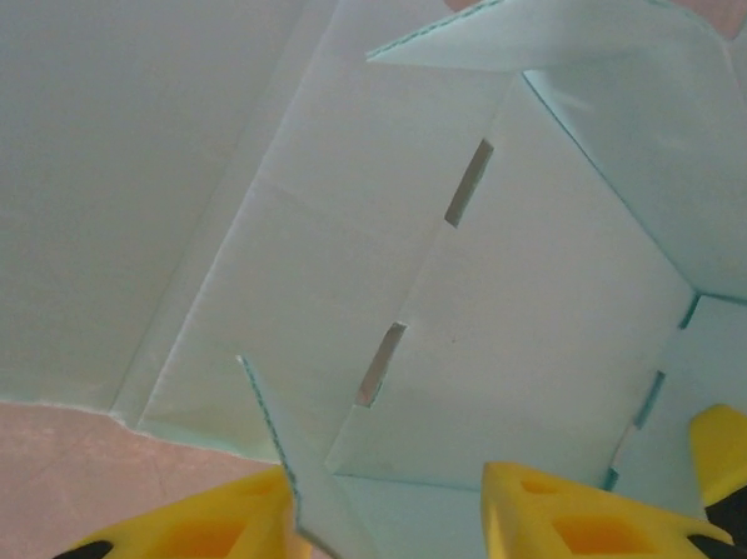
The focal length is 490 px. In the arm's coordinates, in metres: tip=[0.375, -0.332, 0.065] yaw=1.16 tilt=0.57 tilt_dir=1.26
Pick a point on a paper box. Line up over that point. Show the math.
Paper box: at (502, 238)
Where the gripper would land: (308, 387)
Gap right in the image ≈ 0.060 m
Gap up in the image ≈ 0.032 m
Image right, in the arm's axes = (cos(yaw), sin(yaw)) = (cos(1.16), sin(1.16)) = (0.399, 0.917)
Image up, in the arm's axes = (-sin(yaw), cos(yaw)) = (-0.917, 0.399)
Move = gap right * image right + gap up * image up = 0.060 * (0.399, 0.917) + 0.032 * (-0.917, 0.399) = (-0.005, 0.068) m
Goal = tip + move = (0.375, -0.332) + (-0.005, 0.068) = (0.370, -0.264) m
Length of the move = sqrt((-0.005)^2 + 0.068^2) = 0.068 m
Lined up already (within 0.02 m)? 0.068 >= 0.02, so no
